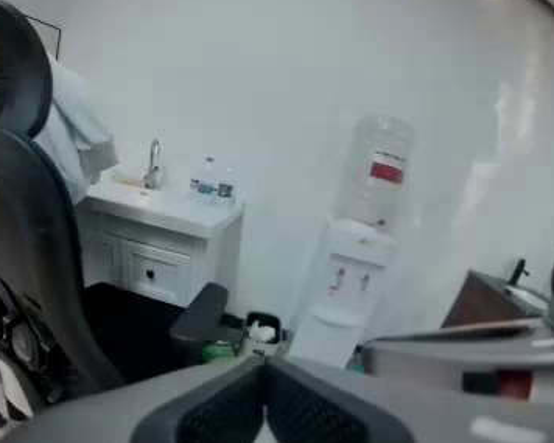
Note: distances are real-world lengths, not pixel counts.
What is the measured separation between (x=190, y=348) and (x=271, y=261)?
779 mm

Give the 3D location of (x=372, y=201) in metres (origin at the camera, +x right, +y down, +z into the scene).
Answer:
(0.397, -0.087, 0.952)

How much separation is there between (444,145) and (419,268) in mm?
671

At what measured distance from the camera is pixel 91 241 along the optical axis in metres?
0.703

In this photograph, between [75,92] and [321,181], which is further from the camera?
[321,181]

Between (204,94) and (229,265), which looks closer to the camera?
(204,94)

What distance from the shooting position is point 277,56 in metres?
0.957

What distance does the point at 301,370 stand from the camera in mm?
85

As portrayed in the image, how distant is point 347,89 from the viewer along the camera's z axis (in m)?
0.996

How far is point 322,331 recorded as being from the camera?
3.306 feet

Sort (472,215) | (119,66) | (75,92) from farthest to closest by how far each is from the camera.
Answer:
(472,215) → (119,66) → (75,92)

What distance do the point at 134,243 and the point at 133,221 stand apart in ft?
0.257

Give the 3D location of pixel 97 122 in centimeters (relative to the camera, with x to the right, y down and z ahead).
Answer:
(-37.0, -21.8, 39.7)

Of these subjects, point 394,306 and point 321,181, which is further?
point 394,306

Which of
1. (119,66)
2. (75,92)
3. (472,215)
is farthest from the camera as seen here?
(472,215)

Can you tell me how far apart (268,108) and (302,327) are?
100.3cm

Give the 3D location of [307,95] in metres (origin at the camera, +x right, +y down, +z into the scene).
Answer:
(0.142, -0.568, 1.003)

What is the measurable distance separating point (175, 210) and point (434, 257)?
1.351 metres

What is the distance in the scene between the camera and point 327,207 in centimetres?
111.6

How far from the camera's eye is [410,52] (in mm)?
952

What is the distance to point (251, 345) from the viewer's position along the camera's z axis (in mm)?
1022

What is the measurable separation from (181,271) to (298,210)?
1.997 feet

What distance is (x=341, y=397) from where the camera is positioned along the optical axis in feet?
0.211
